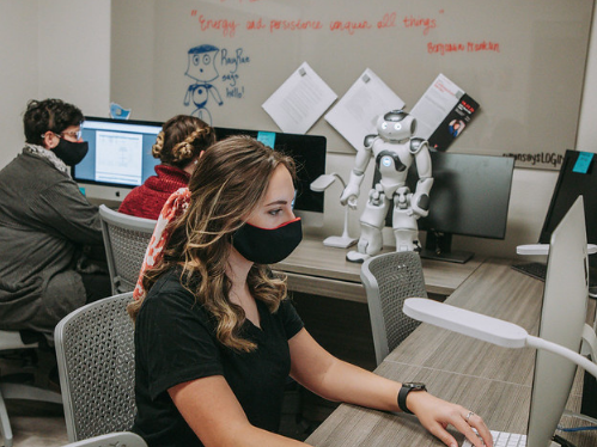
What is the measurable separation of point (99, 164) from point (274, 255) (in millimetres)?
2140

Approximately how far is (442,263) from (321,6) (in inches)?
47.4

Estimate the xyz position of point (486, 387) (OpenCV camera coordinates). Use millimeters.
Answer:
(387, 340, 1325)

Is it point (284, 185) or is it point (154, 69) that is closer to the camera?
point (284, 185)

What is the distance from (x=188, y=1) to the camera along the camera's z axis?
9.77 ft

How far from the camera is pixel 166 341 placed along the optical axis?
3.30 feet

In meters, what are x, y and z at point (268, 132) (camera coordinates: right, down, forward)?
(-0.13, -0.39, 2.72)

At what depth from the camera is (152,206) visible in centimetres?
227

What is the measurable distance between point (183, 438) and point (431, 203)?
1.64 metres

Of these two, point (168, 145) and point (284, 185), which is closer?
point (284, 185)

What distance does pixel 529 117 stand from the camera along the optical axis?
2459 millimetres

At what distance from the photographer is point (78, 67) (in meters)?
3.24

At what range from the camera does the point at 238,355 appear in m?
1.09

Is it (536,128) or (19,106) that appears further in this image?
(19,106)

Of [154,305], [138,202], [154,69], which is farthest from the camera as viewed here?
[154,69]

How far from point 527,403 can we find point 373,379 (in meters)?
0.31

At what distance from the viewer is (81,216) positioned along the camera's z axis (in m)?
2.37

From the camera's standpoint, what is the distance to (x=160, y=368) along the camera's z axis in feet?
3.28

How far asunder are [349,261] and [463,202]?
49 cm

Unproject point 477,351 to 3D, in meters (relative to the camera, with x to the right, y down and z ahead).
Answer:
(0.43, 0.31, 1.53)

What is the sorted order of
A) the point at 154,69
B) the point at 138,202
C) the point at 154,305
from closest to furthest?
the point at 154,305 → the point at 138,202 → the point at 154,69

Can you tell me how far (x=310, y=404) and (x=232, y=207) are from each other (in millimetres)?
1939

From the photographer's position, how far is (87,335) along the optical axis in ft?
4.06
